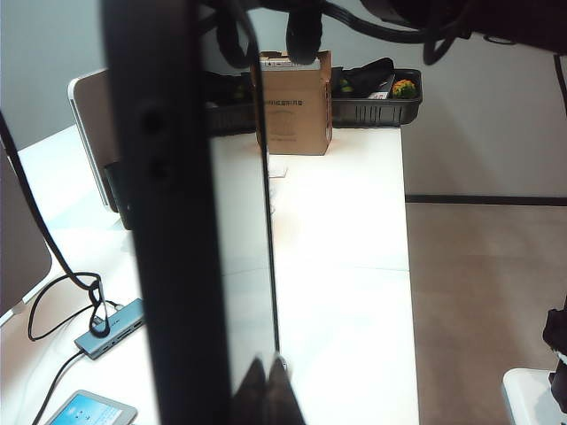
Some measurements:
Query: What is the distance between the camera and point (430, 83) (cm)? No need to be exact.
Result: 210 centimeters, roughly.
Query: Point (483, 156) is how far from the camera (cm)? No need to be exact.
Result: Close to 222 centimeters.
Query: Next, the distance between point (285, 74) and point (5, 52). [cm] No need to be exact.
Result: roughly 217 centimeters
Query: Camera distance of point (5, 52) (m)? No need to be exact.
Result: Approximately 2.44 meters.
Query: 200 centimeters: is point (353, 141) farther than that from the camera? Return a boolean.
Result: false
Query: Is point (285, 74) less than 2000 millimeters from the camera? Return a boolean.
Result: true
